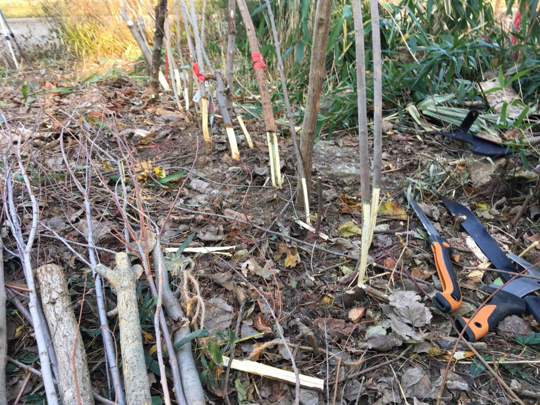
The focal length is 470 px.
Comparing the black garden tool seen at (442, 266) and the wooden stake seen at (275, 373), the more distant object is the black garden tool.
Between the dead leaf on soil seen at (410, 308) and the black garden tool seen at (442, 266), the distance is 16 centimeters.
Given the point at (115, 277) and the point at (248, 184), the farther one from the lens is the point at (248, 184).
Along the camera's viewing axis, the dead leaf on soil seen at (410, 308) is 107 centimeters out.
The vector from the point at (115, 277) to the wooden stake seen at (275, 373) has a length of 39 centimeters.
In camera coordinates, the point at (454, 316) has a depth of 108 centimeters.
